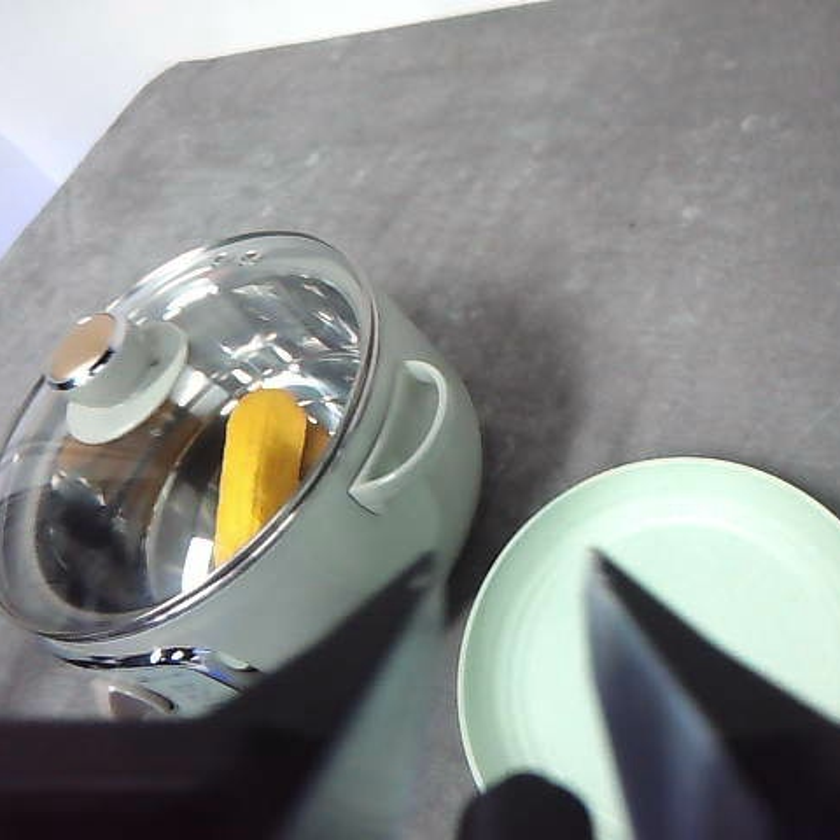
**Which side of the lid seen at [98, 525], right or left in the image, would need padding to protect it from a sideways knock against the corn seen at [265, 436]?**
right

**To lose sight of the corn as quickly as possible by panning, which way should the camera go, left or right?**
right

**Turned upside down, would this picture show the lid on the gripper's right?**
yes

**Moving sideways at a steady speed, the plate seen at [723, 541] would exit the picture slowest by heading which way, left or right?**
left

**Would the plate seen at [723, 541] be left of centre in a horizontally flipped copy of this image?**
yes

